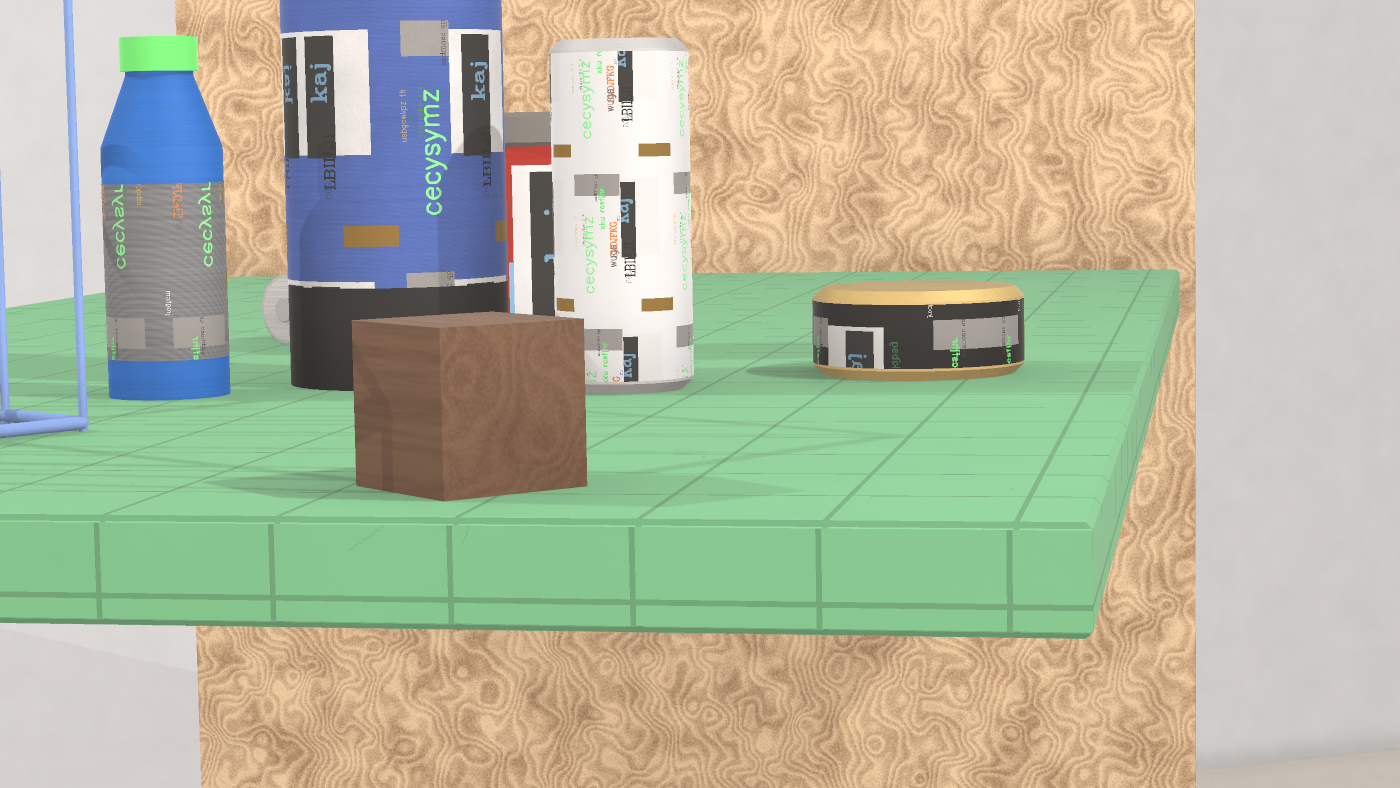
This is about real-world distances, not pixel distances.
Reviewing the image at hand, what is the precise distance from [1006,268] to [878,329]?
0.82 metres

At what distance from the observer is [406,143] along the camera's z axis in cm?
113.0

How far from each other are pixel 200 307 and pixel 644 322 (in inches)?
6.71

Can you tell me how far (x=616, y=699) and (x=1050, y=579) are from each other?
1302 millimetres

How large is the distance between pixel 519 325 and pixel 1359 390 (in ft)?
12.55

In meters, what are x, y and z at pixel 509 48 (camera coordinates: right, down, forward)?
(-0.130, -0.235, 1.993)

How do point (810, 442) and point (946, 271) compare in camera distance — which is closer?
point (810, 442)

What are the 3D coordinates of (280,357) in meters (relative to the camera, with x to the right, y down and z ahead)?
(-0.189, -0.016, 1.315)

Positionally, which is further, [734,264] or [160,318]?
[734,264]

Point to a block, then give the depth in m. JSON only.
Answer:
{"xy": [469, 404], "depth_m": 0.803}

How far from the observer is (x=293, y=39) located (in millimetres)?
1143

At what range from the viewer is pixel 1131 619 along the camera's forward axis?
1.95 meters

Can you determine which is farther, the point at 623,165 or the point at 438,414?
the point at 623,165

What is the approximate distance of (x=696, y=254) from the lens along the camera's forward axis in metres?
1.98

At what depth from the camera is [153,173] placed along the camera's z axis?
1106 mm

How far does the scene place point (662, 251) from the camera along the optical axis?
110.4cm

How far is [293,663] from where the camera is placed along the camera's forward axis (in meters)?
2.06

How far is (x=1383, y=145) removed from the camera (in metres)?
4.46
